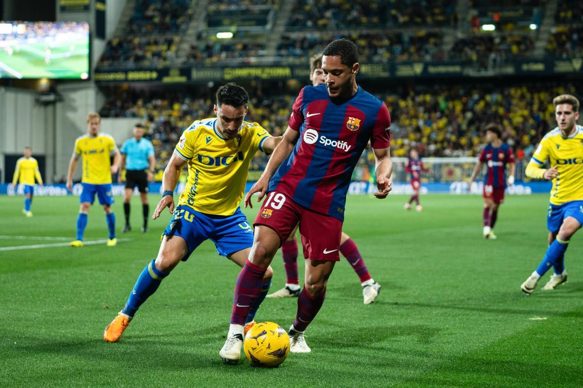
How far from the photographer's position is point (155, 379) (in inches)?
170

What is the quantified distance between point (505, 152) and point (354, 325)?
1014 centimetres

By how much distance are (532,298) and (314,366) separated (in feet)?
12.4

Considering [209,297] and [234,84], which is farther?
[209,297]

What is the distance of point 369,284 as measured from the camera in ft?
23.9

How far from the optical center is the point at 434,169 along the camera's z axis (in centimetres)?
3578

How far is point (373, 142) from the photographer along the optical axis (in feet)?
16.4

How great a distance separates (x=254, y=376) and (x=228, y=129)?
1918 millimetres

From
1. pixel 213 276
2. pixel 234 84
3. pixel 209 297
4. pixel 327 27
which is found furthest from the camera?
pixel 327 27

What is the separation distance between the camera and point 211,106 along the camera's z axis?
43531 mm

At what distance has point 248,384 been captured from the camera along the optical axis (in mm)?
4289

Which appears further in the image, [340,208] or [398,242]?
[398,242]

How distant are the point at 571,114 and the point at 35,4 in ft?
150

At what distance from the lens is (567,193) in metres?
8.01

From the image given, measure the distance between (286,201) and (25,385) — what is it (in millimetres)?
1986

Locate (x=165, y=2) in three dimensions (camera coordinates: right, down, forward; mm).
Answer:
(-8517, -12981, 48156)

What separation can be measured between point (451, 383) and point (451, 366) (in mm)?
420

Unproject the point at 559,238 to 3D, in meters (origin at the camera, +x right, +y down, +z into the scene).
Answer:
(2.94, 0.49, 7.82)

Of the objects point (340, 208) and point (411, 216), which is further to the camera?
point (411, 216)

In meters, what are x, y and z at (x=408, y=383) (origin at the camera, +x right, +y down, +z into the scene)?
(0.71, 1.15, 4.32)

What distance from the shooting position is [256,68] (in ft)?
135

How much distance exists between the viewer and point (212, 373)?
14.8 ft

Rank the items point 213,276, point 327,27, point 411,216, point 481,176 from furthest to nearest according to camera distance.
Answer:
point 327,27 → point 481,176 → point 411,216 → point 213,276
